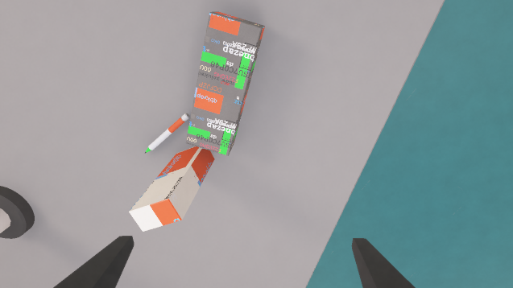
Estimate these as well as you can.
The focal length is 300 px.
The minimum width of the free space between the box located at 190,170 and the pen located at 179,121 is 24 millimeters.
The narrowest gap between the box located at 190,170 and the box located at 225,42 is 10 millimeters.
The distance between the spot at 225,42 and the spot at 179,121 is 123 millimeters.
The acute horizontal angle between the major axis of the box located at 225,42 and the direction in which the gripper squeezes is 74 deg.
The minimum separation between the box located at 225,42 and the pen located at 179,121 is 9 millimeters.
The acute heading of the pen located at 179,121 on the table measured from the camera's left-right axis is 41 deg.
